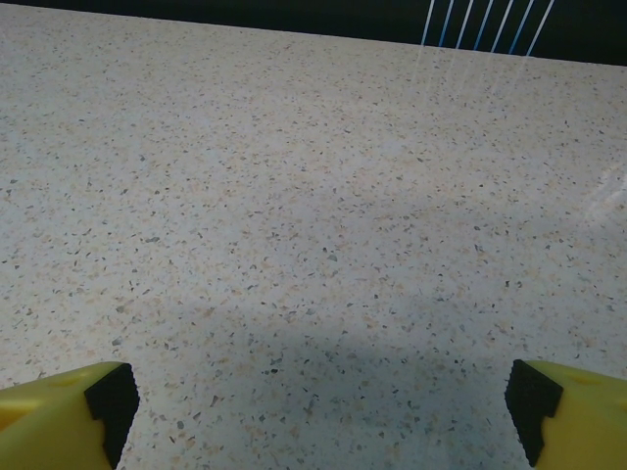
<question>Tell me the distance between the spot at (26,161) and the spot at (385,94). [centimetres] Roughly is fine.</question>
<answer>27 centimetres</answer>
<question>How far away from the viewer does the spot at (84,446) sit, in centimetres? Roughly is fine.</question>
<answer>7 centimetres</answer>
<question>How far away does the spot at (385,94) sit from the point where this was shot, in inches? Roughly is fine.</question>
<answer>13 inches</answer>
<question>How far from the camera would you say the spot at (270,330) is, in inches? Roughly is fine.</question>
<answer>7 inches</answer>
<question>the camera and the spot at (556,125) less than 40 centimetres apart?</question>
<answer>Yes</answer>
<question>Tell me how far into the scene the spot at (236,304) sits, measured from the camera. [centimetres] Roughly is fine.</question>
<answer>19 centimetres</answer>
